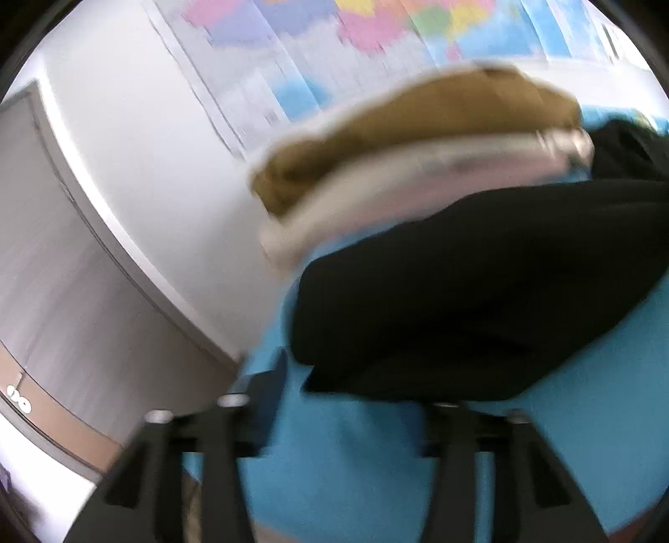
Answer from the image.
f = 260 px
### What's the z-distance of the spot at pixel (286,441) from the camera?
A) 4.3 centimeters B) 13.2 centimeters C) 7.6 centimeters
B

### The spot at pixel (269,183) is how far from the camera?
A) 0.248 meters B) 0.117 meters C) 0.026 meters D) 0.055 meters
A

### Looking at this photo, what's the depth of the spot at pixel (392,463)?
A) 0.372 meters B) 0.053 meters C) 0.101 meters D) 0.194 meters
C

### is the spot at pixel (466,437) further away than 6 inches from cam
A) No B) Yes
A

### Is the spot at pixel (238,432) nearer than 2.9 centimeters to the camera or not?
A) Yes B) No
B

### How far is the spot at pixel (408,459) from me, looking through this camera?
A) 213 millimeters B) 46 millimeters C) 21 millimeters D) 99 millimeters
D

